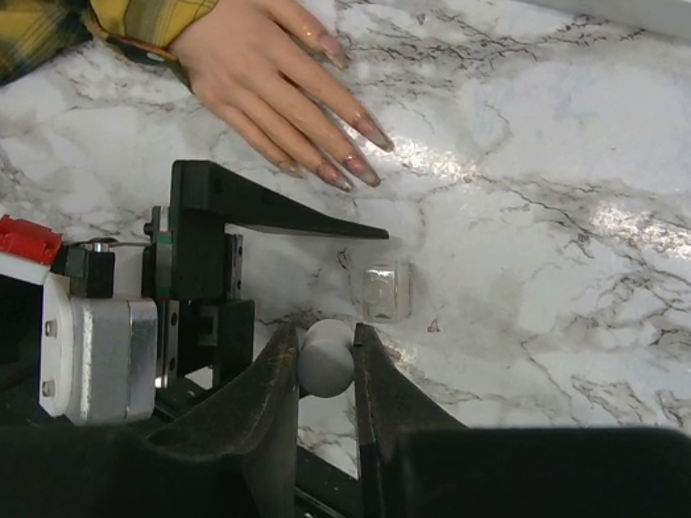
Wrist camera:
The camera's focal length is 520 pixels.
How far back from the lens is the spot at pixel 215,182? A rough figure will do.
22 cm
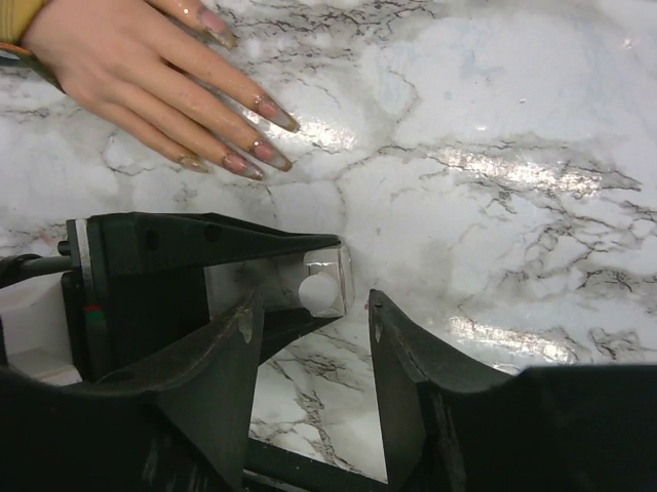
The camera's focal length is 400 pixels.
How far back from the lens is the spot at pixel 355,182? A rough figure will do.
23 cm
